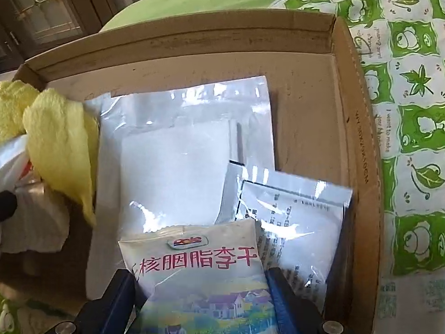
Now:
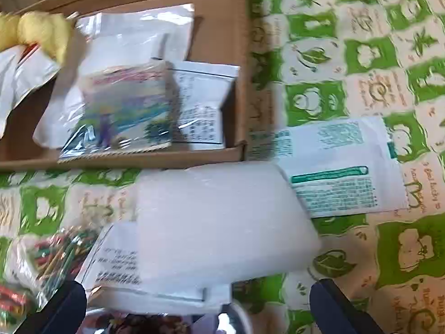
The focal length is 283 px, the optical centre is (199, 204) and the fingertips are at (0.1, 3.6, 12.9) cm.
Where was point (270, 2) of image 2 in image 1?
[375, 79]
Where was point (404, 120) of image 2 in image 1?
out of view
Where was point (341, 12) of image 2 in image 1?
out of view
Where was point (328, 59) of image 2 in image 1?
[443, 182]
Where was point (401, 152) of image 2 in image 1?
out of view
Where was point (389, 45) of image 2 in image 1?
out of view
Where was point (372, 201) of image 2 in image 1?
out of view
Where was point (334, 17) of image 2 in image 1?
out of view
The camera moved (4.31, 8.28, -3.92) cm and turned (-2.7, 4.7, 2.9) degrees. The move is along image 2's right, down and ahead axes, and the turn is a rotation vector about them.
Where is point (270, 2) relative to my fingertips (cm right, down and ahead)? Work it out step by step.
Match in image 1: (375, 79)
Lens distortion: too large to triangulate
Estimated depth ≈ 20.5 cm
Right of the camera ≈ 6.6 cm
Down from the camera ≈ -18.6 cm
From the fingertips = (right, down, depth) − fingertips = (6.6, -18.6, 20.5) − (0.1, 3.6, 12.9) = (6.5, -22.2, 7.6) cm
Between the fingers? no
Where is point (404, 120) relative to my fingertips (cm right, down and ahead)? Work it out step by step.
Match in image 1: out of view, so can't triangulate
Estimated depth ≈ 14.1 cm
Right of the camera ≈ 13.3 cm
Down from the camera ≈ -5.4 cm
From the fingertips = (right, down, depth) − fingertips = (13.3, -5.4, 14.1) − (0.1, 3.6, 12.9) = (13.2, -9.0, 1.2) cm
Between the fingers? no
